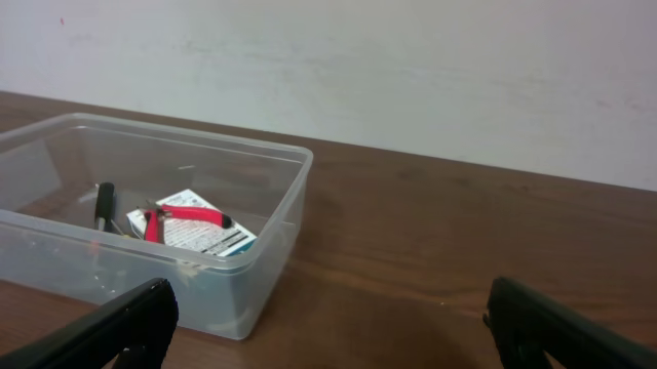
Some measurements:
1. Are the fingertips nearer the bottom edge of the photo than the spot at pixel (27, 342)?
No
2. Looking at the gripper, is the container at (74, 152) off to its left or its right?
Left
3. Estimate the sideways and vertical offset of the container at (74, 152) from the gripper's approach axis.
Left by 30.9 cm / down by 6.2 cm
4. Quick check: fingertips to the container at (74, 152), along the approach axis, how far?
30.8 cm
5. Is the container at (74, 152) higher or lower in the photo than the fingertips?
Higher
